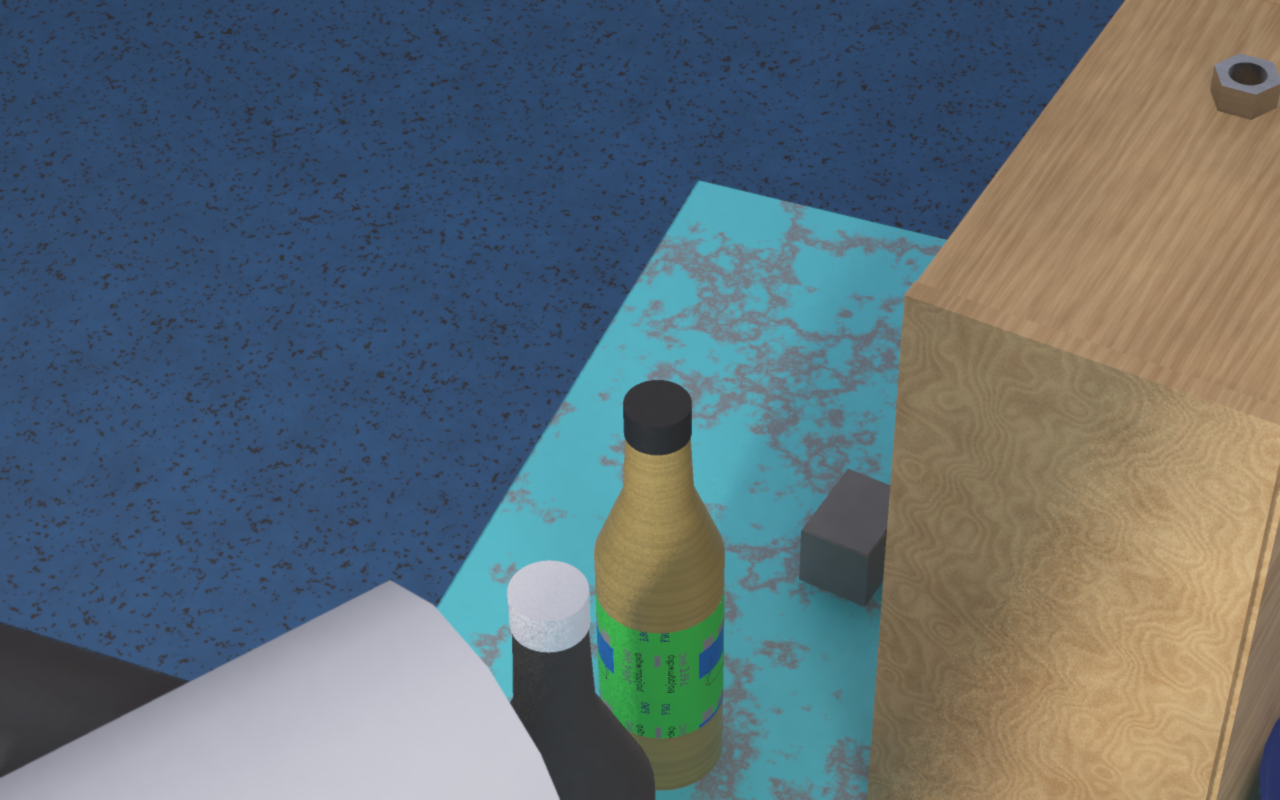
Q1. is the bottle @ (662, 594) further away than 2.2 m from cam
A1. no

Q2. Compute the depth of the block @ (847, 539) in camera coordinates. Round it.
A2. 1.32 m or so.

Q3. From where this photo was taken, how far away is the nut @ (1245, 86)? Round it.
A3. The depth is 1.09 m.

